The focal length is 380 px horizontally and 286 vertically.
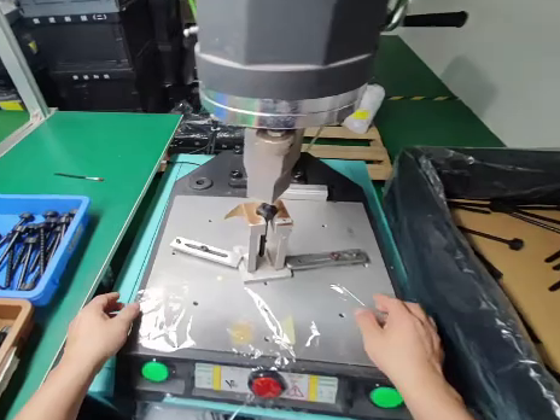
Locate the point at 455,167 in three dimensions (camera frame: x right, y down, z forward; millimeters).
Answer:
(313, -110, 771)

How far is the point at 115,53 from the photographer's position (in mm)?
1242

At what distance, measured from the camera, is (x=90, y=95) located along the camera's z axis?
1369mm

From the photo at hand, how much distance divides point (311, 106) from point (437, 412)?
1.297 feet

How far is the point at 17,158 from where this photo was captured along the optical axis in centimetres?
106.4

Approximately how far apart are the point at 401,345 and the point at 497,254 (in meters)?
0.39

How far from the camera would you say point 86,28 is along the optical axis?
3.745 ft

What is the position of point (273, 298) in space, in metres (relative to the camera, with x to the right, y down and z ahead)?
(-0.014, 0.167, 0.584)

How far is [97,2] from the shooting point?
108.4 centimetres

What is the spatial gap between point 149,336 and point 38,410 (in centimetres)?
16.5

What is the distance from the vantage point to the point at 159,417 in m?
0.54

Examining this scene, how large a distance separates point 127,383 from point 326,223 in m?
0.45

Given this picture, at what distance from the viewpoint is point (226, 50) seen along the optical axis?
0.815ft

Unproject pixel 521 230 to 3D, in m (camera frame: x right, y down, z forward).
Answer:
(0.430, 0.040, 0.820)

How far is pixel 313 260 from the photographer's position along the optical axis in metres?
0.63

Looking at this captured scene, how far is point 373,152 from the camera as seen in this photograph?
207.9 cm
